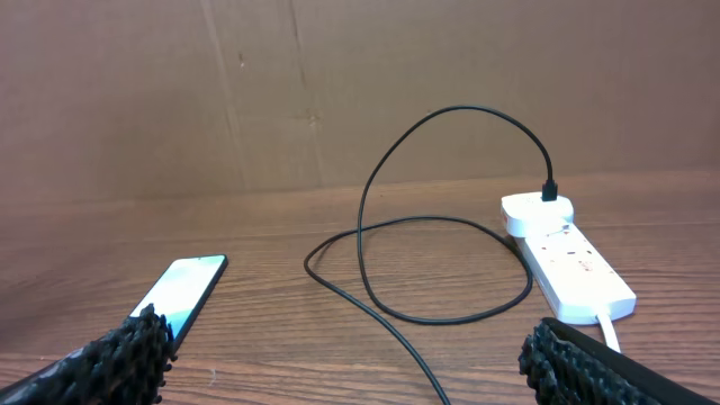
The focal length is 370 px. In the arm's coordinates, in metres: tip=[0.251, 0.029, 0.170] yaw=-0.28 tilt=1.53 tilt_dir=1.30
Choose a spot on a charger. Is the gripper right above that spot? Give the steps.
Charger: at (591, 297)
Spot straight below the gripper: below the picture
Error right in the picture ≈ 0.177 m
Error up in the picture ≈ 0.167 m
Picture right, in the arm's axes = (cos(yaw), sin(yaw)) = (cos(-0.28), sin(-0.28)) = (0.961, -0.276)
Picture up, in the arm's axes = (-sin(yaw), cos(yaw)) = (0.276, 0.961)
Move = error right × picture right + error up × picture up = 0.177 × (0.961, -0.276) + 0.167 × (0.276, 0.961) = (0.216, 0.112) m
Target = tip + move = (0.251, 0.029) + (0.216, 0.112) = (0.467, 0.141) m
Distance to move = √(0.216² + 0.112²) = 0.243 m
Lined up (within 0.02 m)? 0.243 ≥ 0.02, so no
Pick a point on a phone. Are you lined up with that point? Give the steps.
Phone: at (178, 294)
Spot straight below the gripper: below the picture
Error right in the picture ≈ -0.226 m
Error up in the picture ≈ 0.248 m
Picture right, in the arm's axes = (cos(yaw), sin(yaw)) = (cos(-0.28), sin(-0.28)) = (0.961, -0.276)
Picture up, in the arm's axes = (-sin(yaw), cos(yaw)) = (0.276, 0.961)
Move = error right × picture right + error up × picture up = -0.226 × (0.961, -0.276) + 0.248 × (0.276, 0.961) = (-0.149, 0.301) m
Target = tip + move = (0.251, 0.029) + (-0.149, 0.301) = (0.102, 0.330) m
Distance to move = √((-0.149)² + 0.301²) = 0.336 m
Lined up (within 0.02 m)? 0.336 ≥ 0.02, so no
